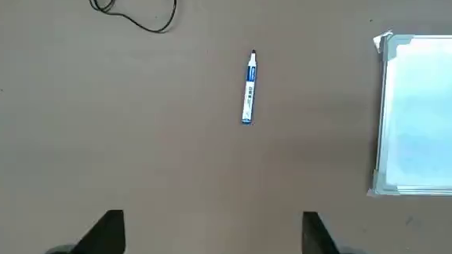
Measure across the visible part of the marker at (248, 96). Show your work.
Physical span ≈ 13.7 cm
Edge pixels: (246, 124), (254, 50)
Span in pixels = √((254 − 246)² + (124 − 50)²) = 74 px
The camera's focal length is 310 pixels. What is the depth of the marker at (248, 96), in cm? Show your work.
Distance = focal length × physical span / span in pixels = 310 × 13.7 / 74 = 57.4 cm
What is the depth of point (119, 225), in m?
0.135
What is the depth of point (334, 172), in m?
0.583
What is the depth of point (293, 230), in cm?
60.3
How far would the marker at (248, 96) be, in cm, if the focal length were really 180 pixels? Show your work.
Distance = focal length × physical span / span in pixels = 180 × 13.7 / 74 = 33.3 cm
